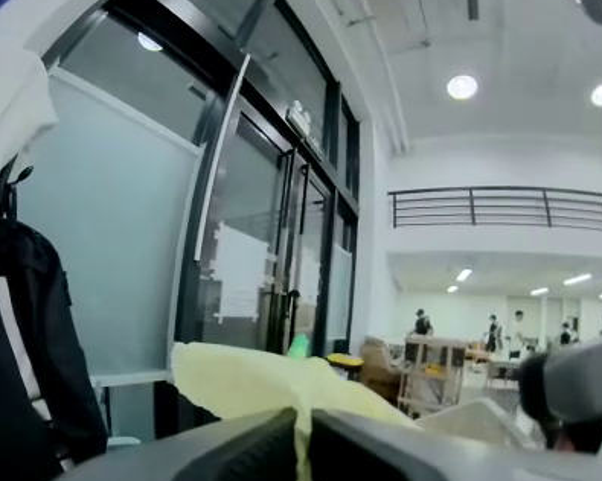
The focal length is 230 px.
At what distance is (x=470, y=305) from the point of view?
457.3 cm

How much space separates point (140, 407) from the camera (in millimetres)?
935

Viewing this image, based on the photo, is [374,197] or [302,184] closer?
[302,184]

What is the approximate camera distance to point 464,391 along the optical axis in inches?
99.17

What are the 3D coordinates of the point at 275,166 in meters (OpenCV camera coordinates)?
(-0.210, -0.616, 1.926)

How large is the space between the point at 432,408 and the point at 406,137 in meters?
5.056

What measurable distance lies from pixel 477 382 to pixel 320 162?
4342mm

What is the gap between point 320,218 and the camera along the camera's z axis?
2.625 m

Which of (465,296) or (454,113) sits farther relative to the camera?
(465,296)

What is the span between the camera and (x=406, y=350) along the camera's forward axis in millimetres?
1866

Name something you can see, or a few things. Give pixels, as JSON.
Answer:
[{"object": "towel", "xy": [247, 379]}]

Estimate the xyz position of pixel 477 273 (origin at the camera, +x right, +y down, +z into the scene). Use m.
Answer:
(3.974, 0.556, 4.433)

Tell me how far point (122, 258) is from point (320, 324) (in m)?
1.980

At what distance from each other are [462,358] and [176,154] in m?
2.553

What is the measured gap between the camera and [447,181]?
14.412ft

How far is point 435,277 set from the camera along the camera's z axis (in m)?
4.963

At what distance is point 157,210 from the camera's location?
1.046m

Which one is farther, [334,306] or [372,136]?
[372,136]
